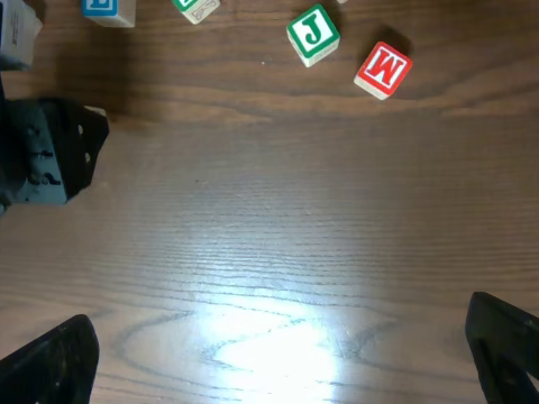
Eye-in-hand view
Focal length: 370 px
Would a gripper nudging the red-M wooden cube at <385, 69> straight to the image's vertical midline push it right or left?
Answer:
left
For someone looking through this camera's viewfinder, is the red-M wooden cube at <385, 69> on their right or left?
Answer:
right
